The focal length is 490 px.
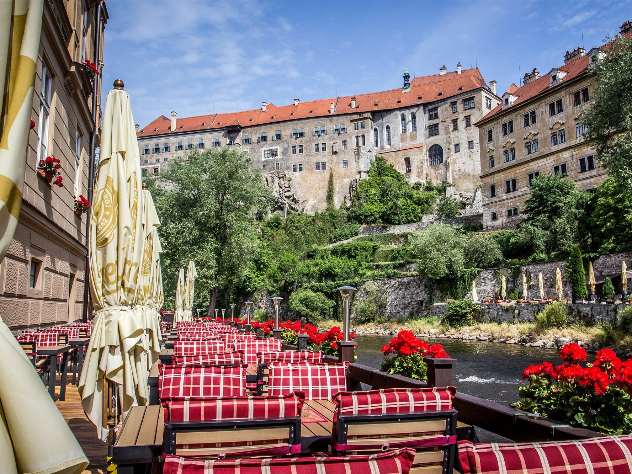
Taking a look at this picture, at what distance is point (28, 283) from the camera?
28.5 feet

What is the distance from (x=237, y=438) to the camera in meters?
2.32

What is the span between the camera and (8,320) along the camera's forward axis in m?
7.70

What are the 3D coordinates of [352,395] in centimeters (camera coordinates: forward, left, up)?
(257, -19, -84)

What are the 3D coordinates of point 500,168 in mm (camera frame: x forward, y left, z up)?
(44371, -16898, 6302)

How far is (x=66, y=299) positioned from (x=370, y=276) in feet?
106

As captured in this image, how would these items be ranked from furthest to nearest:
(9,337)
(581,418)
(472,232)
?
1. (472,232)
2. (581,418)
3. (9,337)

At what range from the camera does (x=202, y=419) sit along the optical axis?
2.48 metres

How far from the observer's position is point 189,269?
17647mm

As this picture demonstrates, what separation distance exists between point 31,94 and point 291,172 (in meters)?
67.2

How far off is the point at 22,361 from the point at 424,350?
200 inches

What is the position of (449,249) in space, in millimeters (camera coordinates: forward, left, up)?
(36700, -10107, -965)

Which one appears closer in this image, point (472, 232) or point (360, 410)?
point (360, 410)

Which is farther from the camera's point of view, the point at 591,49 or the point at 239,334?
the point at 591,49

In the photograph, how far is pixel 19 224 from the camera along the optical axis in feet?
26.0

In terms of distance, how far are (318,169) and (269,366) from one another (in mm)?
64310

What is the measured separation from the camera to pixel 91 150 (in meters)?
15.1

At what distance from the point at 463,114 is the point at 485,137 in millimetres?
15524

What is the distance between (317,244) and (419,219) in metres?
12.2

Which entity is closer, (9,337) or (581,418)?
(9,337)

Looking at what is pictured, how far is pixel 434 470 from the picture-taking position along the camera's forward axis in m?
2.54

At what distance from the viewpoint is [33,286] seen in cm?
919

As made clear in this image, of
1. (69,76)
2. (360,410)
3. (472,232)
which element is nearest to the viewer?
(360,410)
